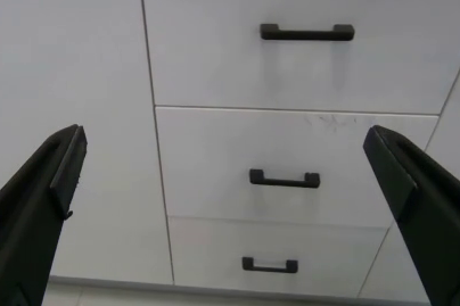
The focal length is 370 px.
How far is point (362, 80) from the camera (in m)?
0.454
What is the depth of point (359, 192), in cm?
56.7
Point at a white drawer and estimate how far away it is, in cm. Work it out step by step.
Pixel: (333, 250)
Edges: (172, 252), (371, 263)
Size in pixels = sqrt((371 - 172)^2 + (263 - 252)^2) = 199 px
Actual size ≈ 36.2 cm
Depth = focal length * actual size / size in pixels = 370 * 36.2 / 199 = 67.3 cm
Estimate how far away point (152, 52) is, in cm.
45.2
